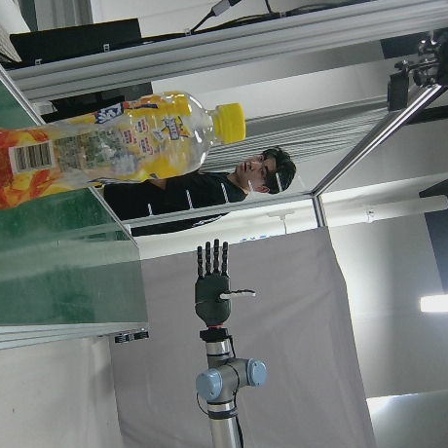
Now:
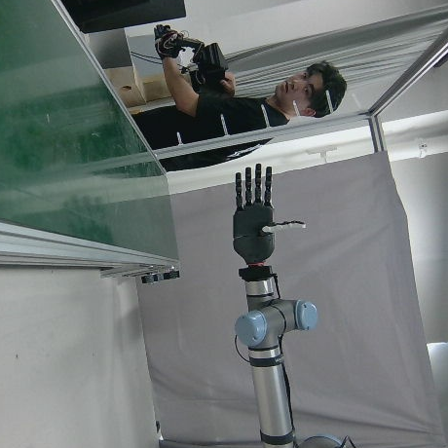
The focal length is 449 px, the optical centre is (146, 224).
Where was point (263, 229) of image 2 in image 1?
[220, 296]
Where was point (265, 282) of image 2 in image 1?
[222, 343]
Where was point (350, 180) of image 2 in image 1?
[297, 251]
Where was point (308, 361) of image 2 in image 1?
[263, 414]
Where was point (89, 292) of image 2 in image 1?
[69, 352]
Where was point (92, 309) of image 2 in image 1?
[71, 367]
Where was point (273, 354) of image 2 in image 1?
[227, 408]
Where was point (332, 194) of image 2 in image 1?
[282, 263]
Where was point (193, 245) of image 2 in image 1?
[161, 307]
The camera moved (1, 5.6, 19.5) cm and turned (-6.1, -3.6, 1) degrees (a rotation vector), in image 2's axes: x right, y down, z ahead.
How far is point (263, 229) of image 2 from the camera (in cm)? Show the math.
Match in image 1: (220, 296)
Lens distortion: small
Corrected for the turn = (220, 296) rotated by (6.1, 3.6, -1) degrees = (249, 247)
Shift in y = 247 − 229 = 18 px
Pixels from centre = 247 − 224 = 23 px
Depth = (focal length × move down − pixels from centre × move ahead) / shift = (449 × 5.6 − 23 × 19.5) / 18 = (2514.4 − 448.5) / 18 = 2065.9 / 18 = 114.8 cm
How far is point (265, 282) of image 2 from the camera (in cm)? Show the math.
Match in image 1: (222, 343)
Lens distortion: small
Corrected for the turn = (222, 343) rotated by (6.1, 3.6, -1) degrees = (251, 293)
Shift in x = 251 − 265 = -14 px
Pixels from centre = 251 − 146 = 105 px
Depth = (focal length × move right − pixels from centre × move ahead) / shift = (449 × 1 − 105 × 19.5) / (-14) = (449 − 2047.5) / (-14) = -1598.5 / (-14) = 114.2 cm
